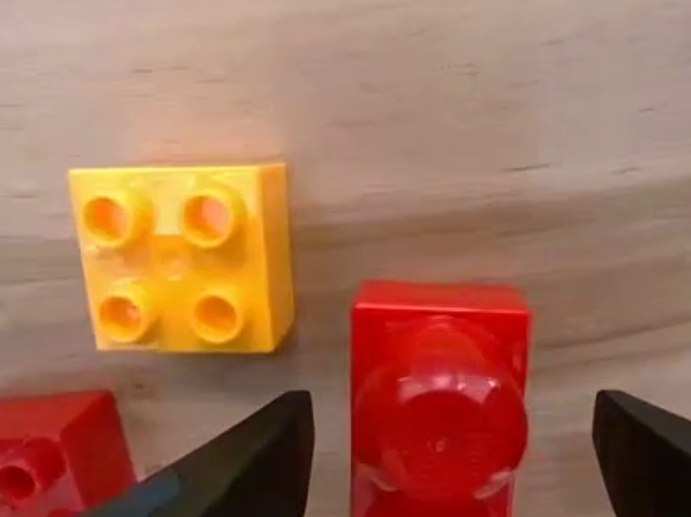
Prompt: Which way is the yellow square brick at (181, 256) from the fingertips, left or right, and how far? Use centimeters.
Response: Left 4.8 centimeters.

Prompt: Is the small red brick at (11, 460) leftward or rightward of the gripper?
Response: Left.

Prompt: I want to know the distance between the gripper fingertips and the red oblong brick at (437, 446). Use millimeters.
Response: 26 millimeters.

